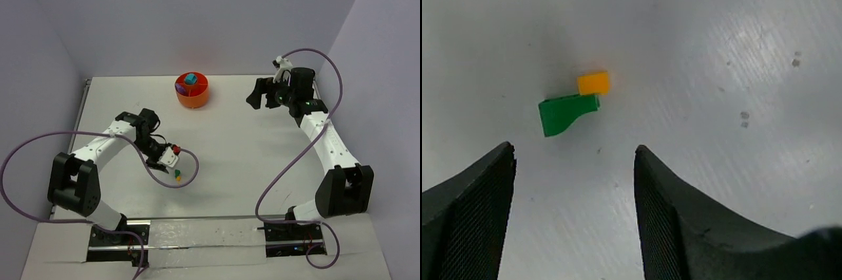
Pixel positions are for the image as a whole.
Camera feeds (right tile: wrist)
Estimate the left/right move needed to align the gripper with the green lego near <565, 113>.
Answer:
Should be 0.8 cm to the left.
Estimate the left/right move needed to align the gripper with the orange-yellow lego near <593, 81>.
Answer:
Should be 0.7 cm to the right.
In this picture, how far from the camera is the green lego near <565, 113>?
Answer:
About 22.6 cm.
How far ahead along the tool axis is the orange-yellow lego near <593, 81> from the TCP?
Answer:
Roughly 7.0 cm ahead of the tips.
